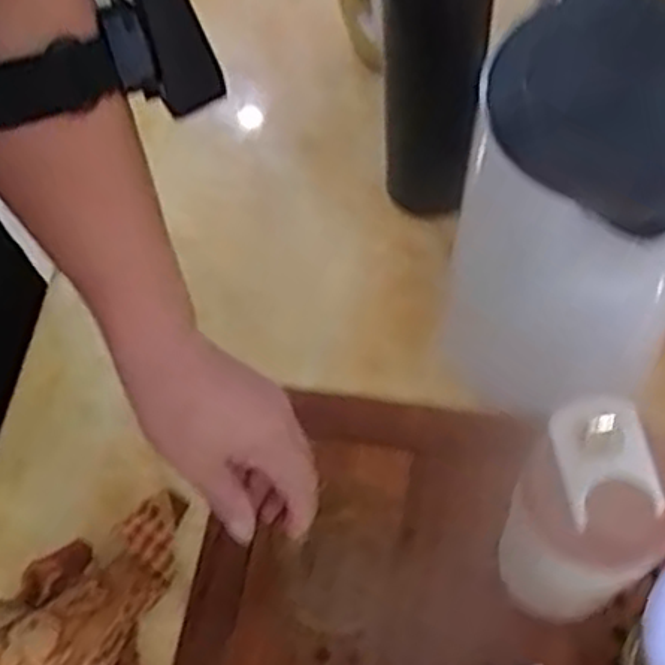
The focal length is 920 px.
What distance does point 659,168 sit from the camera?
0.427 metres

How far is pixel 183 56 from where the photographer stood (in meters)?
0.428

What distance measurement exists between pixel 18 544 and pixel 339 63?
1.549 feet

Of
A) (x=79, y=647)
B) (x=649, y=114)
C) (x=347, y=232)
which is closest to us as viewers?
(x=649, y=114)

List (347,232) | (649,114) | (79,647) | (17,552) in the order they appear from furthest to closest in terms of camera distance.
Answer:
(347,232), (17,552), (79,647), (649,114)

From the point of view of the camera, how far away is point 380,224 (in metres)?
0.683

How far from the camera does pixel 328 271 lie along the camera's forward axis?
62.7 centimetres

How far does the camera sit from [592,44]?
0.453 metres

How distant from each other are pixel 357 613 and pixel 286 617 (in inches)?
1.71

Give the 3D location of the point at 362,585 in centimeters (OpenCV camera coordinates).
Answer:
(1.8, 15.4, 55.0)

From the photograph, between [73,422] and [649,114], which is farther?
[73,422]

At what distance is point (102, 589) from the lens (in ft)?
1.739

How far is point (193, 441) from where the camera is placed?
46.1cm

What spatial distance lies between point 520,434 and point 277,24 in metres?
0.465

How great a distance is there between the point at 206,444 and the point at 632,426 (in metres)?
0.207

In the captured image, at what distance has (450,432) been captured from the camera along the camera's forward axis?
1.948 feet

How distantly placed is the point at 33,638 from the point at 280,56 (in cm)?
56.3

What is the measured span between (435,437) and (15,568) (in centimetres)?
28.2

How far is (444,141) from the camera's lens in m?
0.590

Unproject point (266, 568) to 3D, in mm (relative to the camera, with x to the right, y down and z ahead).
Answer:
(-39, 141, 541)

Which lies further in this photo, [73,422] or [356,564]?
[73,422]

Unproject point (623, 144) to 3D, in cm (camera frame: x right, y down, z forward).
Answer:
(13.6, -8.7, 43.5)
